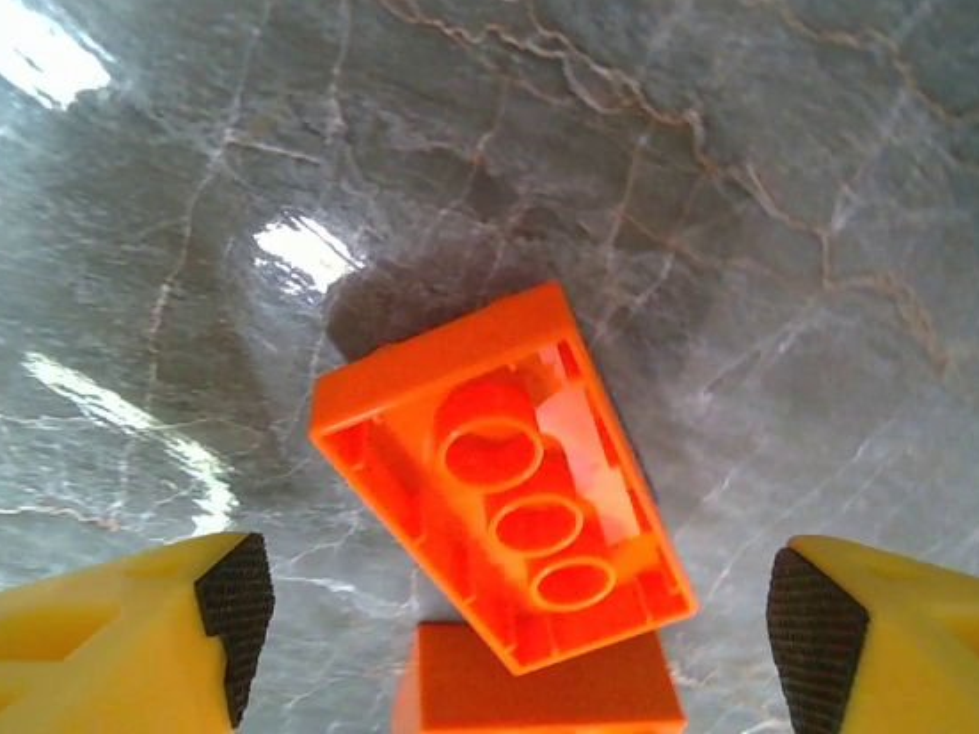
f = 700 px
How wide should I open the fingers to get around the glossy orange brick at x=477, y=432? Spell it out.

Three centimetres.

Please tell me the depth of the glossy orange brick at x=477, y=432 as seen from the camera. Spell it out.

Nine centimetres.

